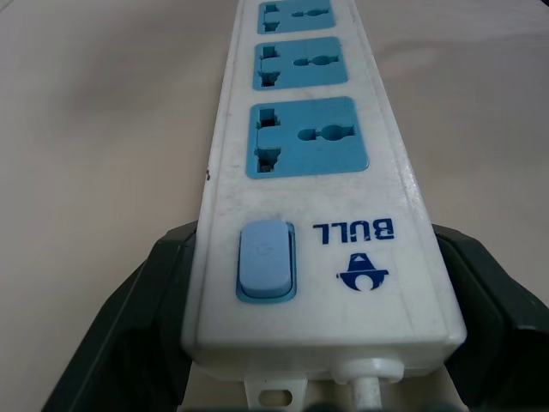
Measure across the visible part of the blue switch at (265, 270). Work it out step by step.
Physical span ≈ 1.8 cm
Endpoints: (265, 220), (265, 302)
Apparent span = 302 − 220 = 82 px
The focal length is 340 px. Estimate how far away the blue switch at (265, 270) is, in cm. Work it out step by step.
Distance = focal length × physical span / apparent span = 340 × 1.8 / 82 = 7.5 cm
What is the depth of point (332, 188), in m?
0.084
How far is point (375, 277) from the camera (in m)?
0.069
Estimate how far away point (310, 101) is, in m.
0.107
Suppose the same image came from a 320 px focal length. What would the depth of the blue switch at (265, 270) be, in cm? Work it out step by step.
Distance = focal length × physical span / apparent span = 320 × 1.8 / 82 = 7.0 cm
